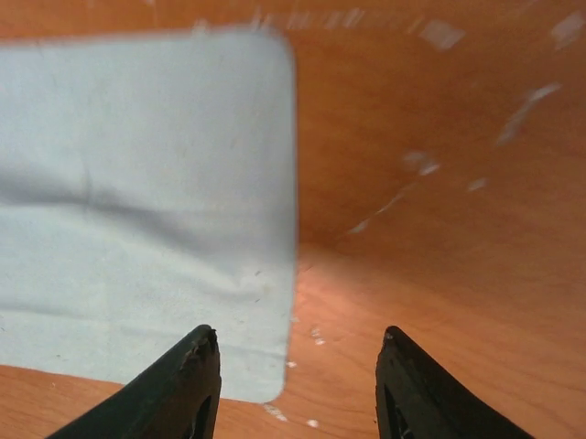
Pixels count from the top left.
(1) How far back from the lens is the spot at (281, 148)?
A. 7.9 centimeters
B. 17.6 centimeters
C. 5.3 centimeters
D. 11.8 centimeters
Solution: D. 11.8 centimeters
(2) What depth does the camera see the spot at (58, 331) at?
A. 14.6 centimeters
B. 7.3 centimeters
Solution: A. 14.6 centimeters
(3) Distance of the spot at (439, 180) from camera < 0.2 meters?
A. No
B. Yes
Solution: B. Yes
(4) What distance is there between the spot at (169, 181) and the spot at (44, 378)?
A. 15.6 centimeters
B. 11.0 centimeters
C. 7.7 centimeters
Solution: B. 11.0 centimeters
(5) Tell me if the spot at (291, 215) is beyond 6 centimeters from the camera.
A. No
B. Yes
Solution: B. Yes
